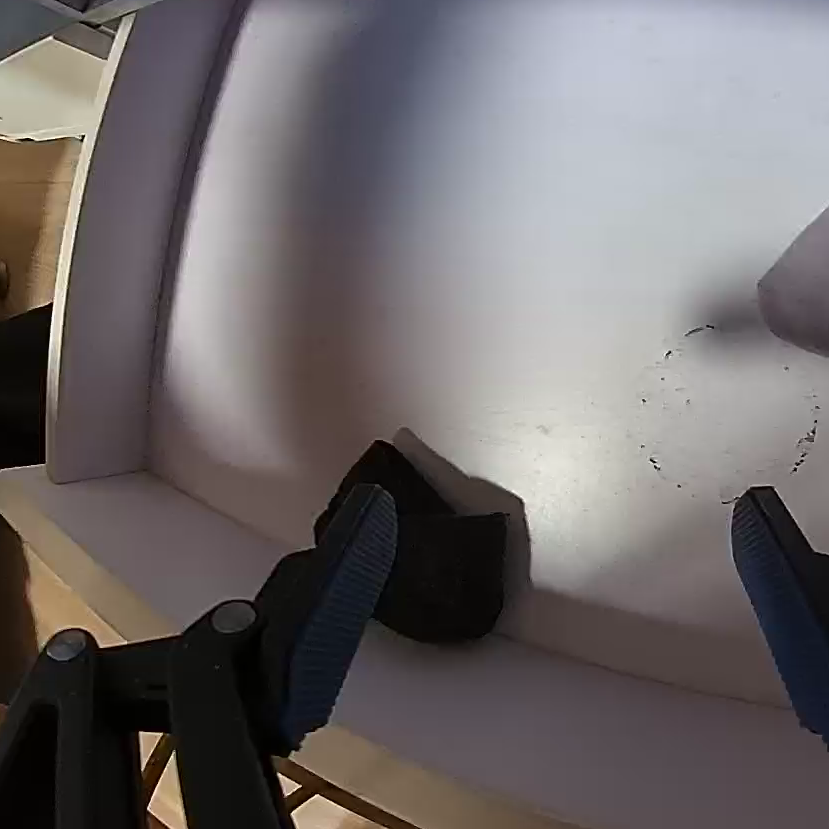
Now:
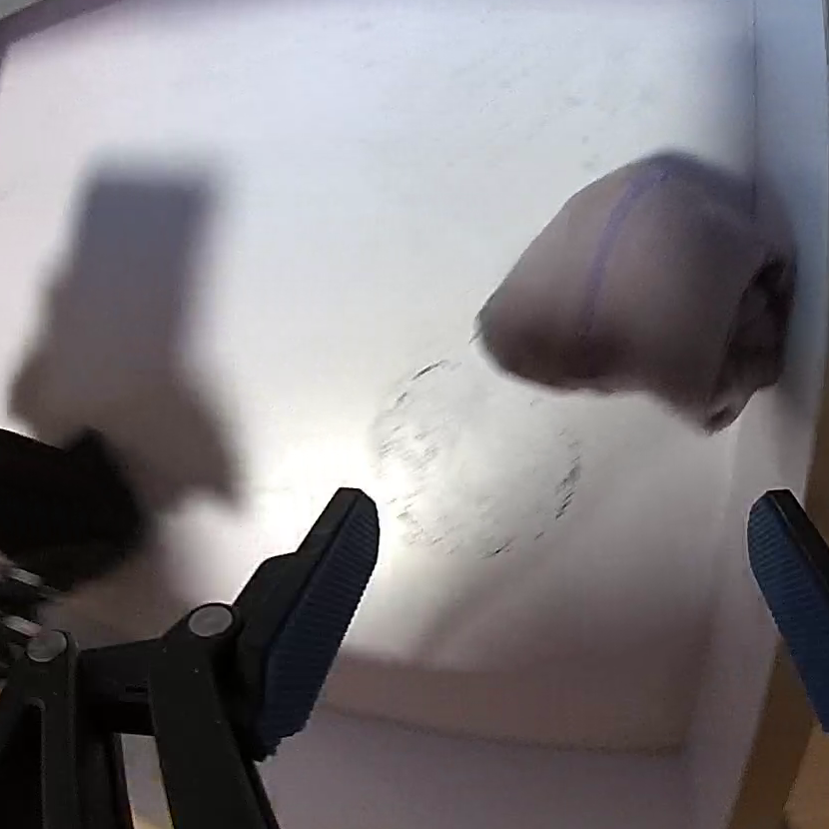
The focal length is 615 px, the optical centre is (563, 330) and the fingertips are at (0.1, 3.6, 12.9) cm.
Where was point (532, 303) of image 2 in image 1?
[807, 279]
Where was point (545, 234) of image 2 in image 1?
[818, 223]
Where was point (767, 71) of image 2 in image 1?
out of view
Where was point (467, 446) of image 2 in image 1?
[722, 401]
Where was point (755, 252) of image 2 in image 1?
out of view
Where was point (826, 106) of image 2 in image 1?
out of view
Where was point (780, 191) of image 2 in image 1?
out of view
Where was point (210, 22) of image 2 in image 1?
[482, 2]
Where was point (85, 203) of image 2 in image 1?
[337, 151]
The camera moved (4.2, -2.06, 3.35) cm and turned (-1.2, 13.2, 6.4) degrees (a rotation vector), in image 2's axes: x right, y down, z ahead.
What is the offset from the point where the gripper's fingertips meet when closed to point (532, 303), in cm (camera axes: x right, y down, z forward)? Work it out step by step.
Match in image 1: (807, 279)
Lens distortion: too large to triangulate
Depth ≈ 18.8 cm
Right of the camera = (x − centre x) × depth ÷ focal length = (532 − 563) × 18.8 ÷ 615 = -0.9 cm
Down from the camera = (y − centre y) × depth ÷ focal length = (303 − 330) × 18.8 ÷ 615 = -0.8 cm
From the fingertips = (right, down, depth) − fingertips = (-0.9, -0.8, 18.8) − (0.1, 3.6, 12.9) = (-1.0, -4.4, 5.9) cm
Would the fingertips close on that exact spot? no
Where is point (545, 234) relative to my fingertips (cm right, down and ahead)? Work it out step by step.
Match in image 1: (818, 223)
Lens distortion: too large to triangulate
Depth ≈ 19.6 cm
Right of the camera = (x − centre x) × depth ÷ focal length = (545 − 563) × 19.6 ÷ 615 = -0.6 cm
Down from the camera = (y − centre y) × depth ÷ focal length = (234 − 330) × 19.6 ÷ 615 = -3.1 cm
From the fingertips = (right, down, depth) − fingertips = (-0.6, -3.1, 19.6) − (0.1, 3.6, 12.9) = (-0.7, -6.7, 6.7) cm
Would the fingertips close on that exact spot? no
